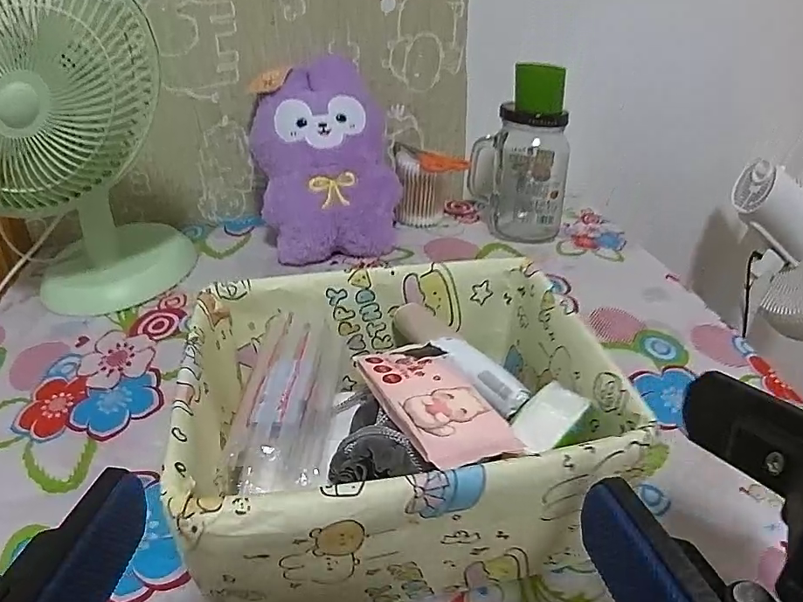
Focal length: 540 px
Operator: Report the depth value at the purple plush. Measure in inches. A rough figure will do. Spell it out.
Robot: twenty inches
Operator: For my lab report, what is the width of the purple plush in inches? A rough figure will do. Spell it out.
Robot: five inches
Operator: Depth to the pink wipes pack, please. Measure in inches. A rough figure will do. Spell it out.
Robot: nine inches
